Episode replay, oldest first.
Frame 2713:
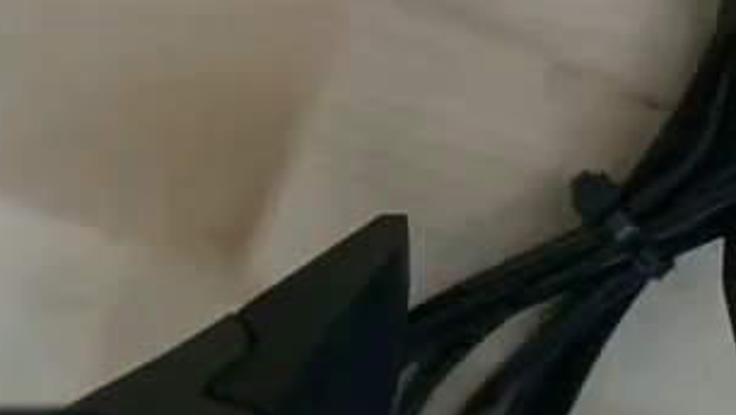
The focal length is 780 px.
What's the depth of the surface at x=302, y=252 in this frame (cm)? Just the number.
11.9
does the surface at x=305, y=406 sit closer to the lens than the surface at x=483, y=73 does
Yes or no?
yes
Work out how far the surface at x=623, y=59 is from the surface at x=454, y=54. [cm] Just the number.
2.5
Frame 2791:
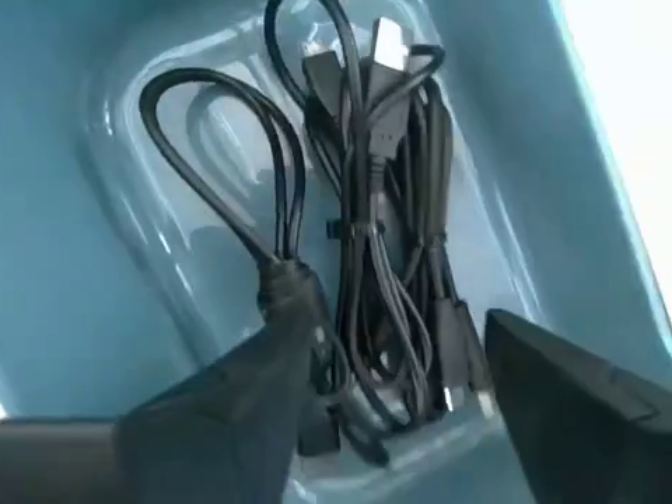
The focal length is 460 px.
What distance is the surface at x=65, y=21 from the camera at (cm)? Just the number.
11.7
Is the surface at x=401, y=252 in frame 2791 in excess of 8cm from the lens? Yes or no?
yes
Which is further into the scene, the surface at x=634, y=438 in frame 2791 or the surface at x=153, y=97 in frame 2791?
surface at x=153, y=97 in frame 2791
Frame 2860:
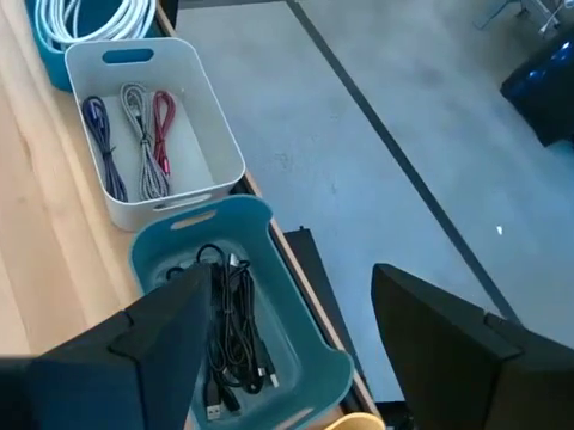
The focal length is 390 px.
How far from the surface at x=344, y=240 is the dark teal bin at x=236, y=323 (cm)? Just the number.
120.5
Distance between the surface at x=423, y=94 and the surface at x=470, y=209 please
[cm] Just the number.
69.4
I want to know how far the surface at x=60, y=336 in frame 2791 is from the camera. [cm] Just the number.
15.4
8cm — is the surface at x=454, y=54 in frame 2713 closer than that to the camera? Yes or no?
no
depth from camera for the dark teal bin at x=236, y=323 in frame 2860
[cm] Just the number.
38.4
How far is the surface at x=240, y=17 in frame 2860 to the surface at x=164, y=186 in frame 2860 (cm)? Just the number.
178.5
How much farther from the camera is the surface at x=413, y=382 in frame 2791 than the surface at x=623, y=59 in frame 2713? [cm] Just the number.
3.8
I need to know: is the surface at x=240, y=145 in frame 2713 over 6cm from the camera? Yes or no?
yes
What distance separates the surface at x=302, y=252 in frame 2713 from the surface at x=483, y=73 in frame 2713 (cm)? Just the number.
3.7
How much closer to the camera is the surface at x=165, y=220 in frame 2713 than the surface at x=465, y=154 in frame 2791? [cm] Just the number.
3.8
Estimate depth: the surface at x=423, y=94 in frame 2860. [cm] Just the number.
215.9
